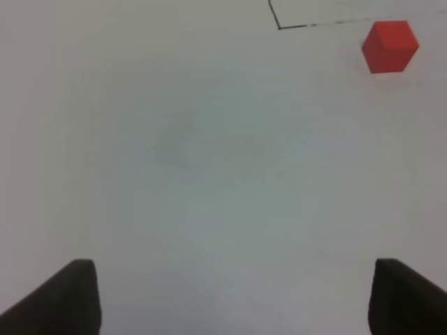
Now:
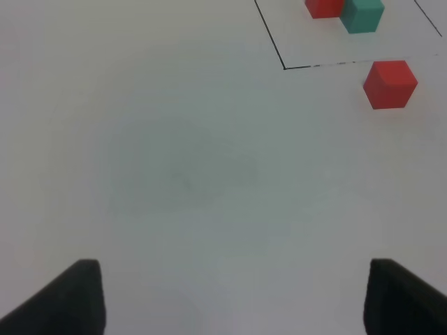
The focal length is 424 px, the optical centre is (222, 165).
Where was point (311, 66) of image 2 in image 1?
[308, 25]
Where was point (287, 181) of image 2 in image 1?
[281, 153]
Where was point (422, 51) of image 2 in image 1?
[424, 9]
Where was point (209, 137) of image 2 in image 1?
[200, 105]
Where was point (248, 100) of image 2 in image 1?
[241, 63]
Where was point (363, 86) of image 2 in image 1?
[362, 47]
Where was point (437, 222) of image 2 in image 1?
[434, 194]
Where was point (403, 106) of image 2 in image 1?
[403, 70]
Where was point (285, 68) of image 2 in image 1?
[279, 28]
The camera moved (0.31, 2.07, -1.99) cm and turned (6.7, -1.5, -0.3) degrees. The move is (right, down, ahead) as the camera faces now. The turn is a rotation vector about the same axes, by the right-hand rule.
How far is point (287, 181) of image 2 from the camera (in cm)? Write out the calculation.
In image 1: (281, 153)
Lens distortion: small
With the camera's turn undone = (281, 153) rotated by (-6.7, 1.5, 0.3) degrees = (293, 203)
Parallax in y = 203 − 181 = 22 px
Pixels from centre = 203 − 165 = 38 px
Depth = (focal length × move down − pixels from centre × move ahead) / parallax = (424 × 2.07 − 38 × (-1.99)) / 22 = (877.68 − (-75.62)) / 22 = 953.3 / 22 = 43.3 cm
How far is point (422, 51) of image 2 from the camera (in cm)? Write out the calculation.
In image 1: (424, 9)
Lens distortion: small
With the camera's turn undone = (424, 9) rotated by (-6.7, 1.5, 0.3) degrees = (431, 63)
Parallax in y = 63 − 51 = 12 px
Pixels from centre = 63 − 165 = -102 px
Depth = (focal length × move down − pixels from centre × move ahead) / parallax = (424 × 2.07 − (-102) × (-1.99)) / 12 = (877.68 − 202.98) / 12 = 674.7 / 12 = 56.2 cm
